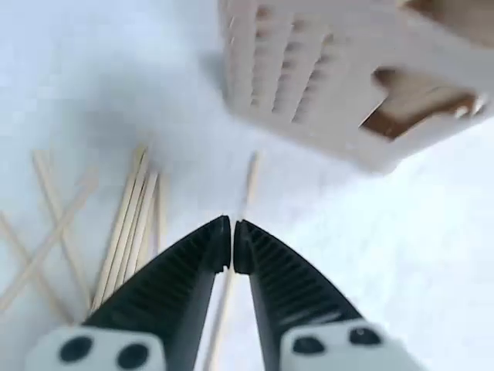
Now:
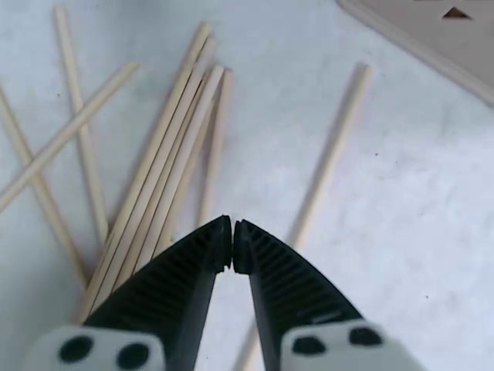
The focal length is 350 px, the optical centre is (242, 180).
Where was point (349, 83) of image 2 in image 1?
[248, 167]
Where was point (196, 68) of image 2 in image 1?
[140, 174]
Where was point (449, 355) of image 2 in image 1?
hidden
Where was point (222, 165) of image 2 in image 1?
[167, 239]
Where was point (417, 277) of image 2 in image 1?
hidden
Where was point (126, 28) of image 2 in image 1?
[87, 154]
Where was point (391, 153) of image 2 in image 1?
[285, 210]
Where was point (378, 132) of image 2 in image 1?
[274, 197]
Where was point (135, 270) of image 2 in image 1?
hidden
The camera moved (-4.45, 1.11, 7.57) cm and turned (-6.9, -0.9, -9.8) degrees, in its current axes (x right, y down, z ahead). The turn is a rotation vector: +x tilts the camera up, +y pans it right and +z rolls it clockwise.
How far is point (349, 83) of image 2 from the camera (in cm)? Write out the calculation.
Same point in image 1: (248, 167)
Lens distortion: small
With the camera's turn undone = (248, 167) rotated by (6.9, 0.9, 9.8) degrees = (259, 126)
Disparity in x = 259 − 349 = -90 px
Pixels from centre = 259 − 242 = 17 px
Depth = (focal length × move right − pixels from centre × move ahead) ÷ disparity = (350 × (-4.45) − 17 × 7.57) ÷ (-90) = (-1557.5 − 128.69) ÷ (-90) = -1686.19 ÷ (-90) = 18.7 cm
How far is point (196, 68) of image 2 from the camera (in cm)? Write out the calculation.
Same point in image 1: (140, 174)
Lens distortion: small
With the camera's turn undone = (140, 174) rotated by (6.9, 0.9, 9.8) degrees = (151, 115)
Disparity in y = 115 − 68 = 47 px
Pixels from centre = 115 − 180 = -65 px
Depth = (focal length × move down − pixels from centre × move ahead) ÷ disparity = (350 × 1.11 − (-65) × 7.57) ÷ 47 = (388.5 − (-492.05)) ÷ 47 = 880.55 ÷ 47 = 18.7 cm
